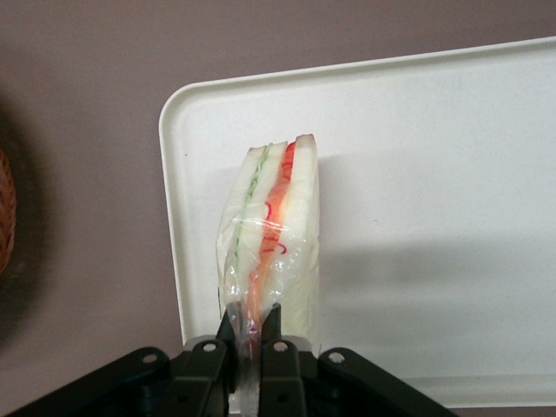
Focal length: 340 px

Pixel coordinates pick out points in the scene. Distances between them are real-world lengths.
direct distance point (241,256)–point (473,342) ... 219 millimetres.
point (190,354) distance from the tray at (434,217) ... 213 millimetres.
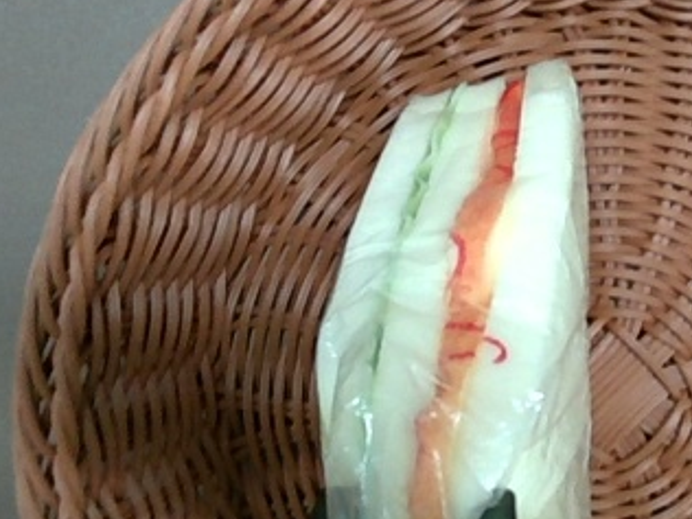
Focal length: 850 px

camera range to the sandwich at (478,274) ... 181 millimetres.
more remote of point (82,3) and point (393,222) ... Point (82,3).
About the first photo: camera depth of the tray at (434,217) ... 259 millimetres.
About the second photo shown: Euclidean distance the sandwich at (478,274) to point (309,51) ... 79 millimetres.
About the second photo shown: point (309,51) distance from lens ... 221 millimetres.
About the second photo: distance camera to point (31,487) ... 212 millimetres.
